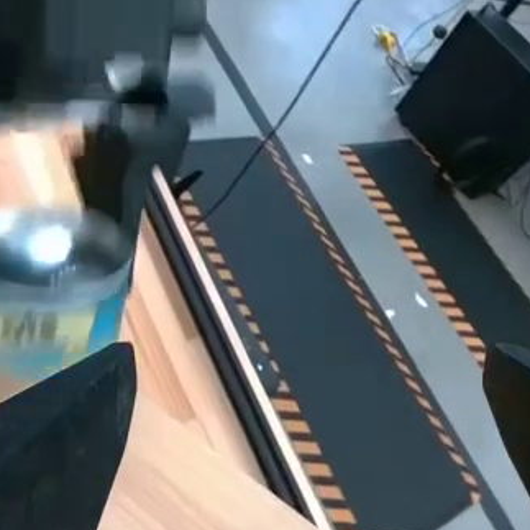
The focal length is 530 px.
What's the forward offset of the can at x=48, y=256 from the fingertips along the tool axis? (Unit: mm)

108

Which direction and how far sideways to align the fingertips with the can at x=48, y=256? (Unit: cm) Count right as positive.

-10.0

